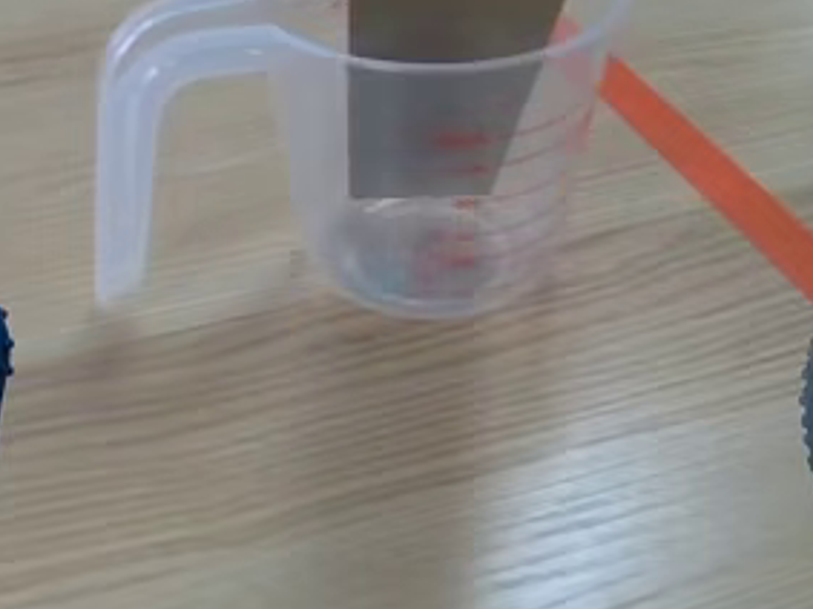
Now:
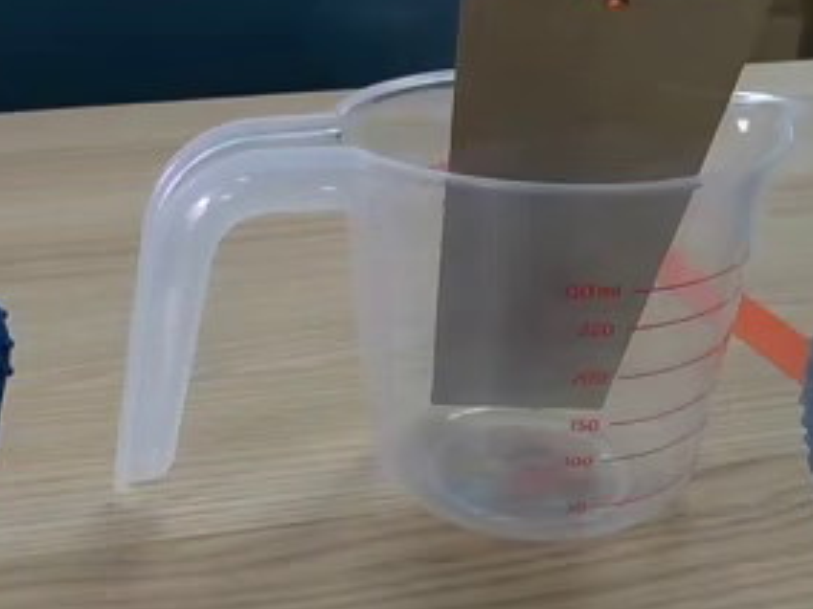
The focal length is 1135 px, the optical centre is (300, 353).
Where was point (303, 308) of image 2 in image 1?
[236, 102]
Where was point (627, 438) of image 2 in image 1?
[503, 242]
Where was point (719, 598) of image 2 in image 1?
[577, 356]
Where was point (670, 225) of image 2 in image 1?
[525, 90]
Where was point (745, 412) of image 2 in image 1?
[614, 184]
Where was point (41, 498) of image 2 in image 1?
[36, 309]
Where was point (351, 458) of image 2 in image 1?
[287, 252]
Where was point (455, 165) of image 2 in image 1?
[354, 50]
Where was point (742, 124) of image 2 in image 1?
out of view
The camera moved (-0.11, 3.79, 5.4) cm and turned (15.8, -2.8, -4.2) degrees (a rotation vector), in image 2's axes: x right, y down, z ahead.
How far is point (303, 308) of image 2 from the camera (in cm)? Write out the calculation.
In image 1: (236, 102)
Lens distortion: small
With the camera's turn undone = (236, 102) rotated by (-15.8, 2.8, 4.2) degrees = (299, 417)
Parallax in y = 417 − 308 = 109 px
Pixels from centre = 417 − 353 = 64 px
Depth = (focal length × move down − pixels from centre × move ahead) ÷ parallax = (1135 × 3.79 − 64 × 5.4) ÷ 109 = (4301.65 − 345.6) ÷ 109 = 3956.05 ÷ 109 = 36.3 cm
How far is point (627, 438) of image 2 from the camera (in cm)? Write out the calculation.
In image 1: (503, 242)
Lens distortion: small
With the camera's turn undone = (503, 242) rotated by (-15.8, 2.8, 4.2) degrees = (560, 576)
Parallax in y = 576 − 438 = 138 px
Pixels from centre = 576 − 353 = 223 px
Depth = (focal length × move down − pixels from centre × move ahead) ÷ parallax = (1135 × 3.79 − 223 × 5.4) ÷ 138 = (4301.65 − 1204.2) ÷ 138 = 3097.45 ÷ 138 = 22.4 cm
